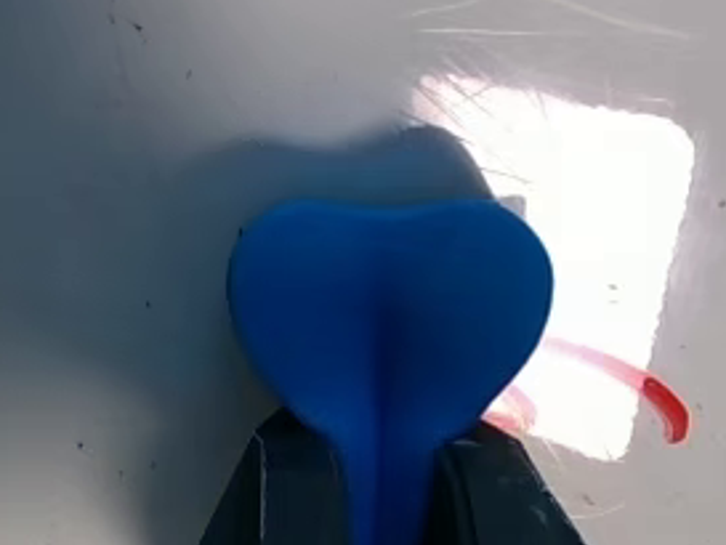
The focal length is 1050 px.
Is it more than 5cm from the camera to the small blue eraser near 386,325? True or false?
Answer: true
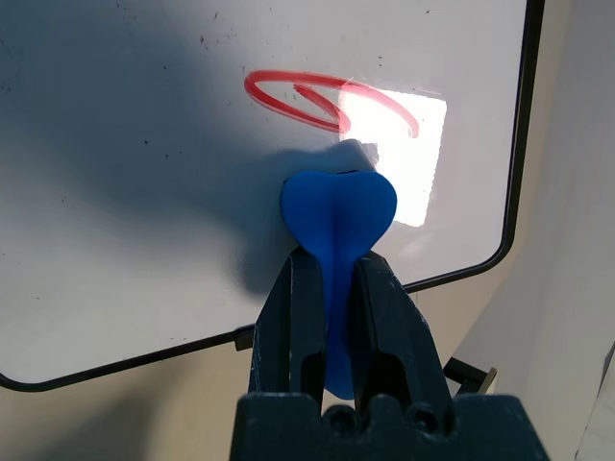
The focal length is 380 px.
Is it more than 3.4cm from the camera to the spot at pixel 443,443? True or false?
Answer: true
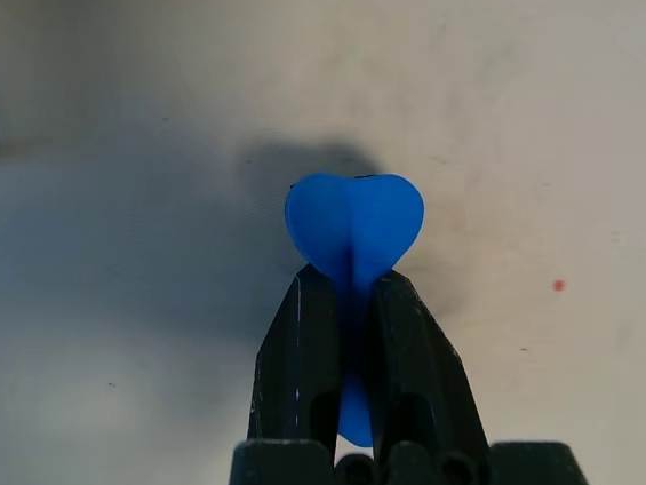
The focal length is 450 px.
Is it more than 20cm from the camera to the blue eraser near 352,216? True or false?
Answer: false
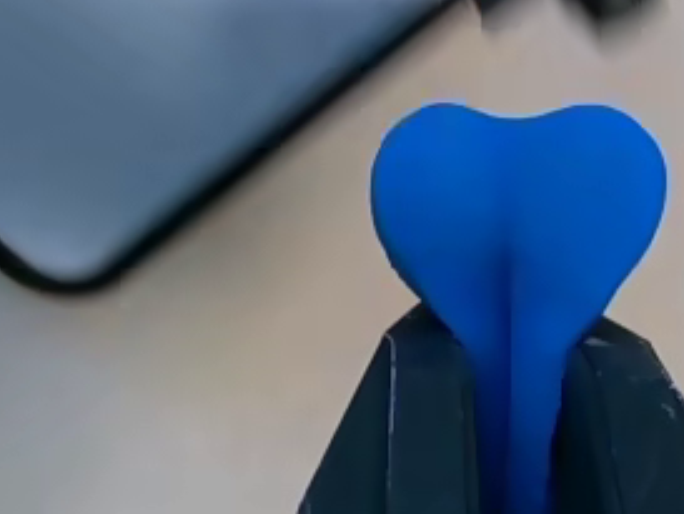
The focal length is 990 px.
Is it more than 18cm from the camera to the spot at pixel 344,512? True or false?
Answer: false
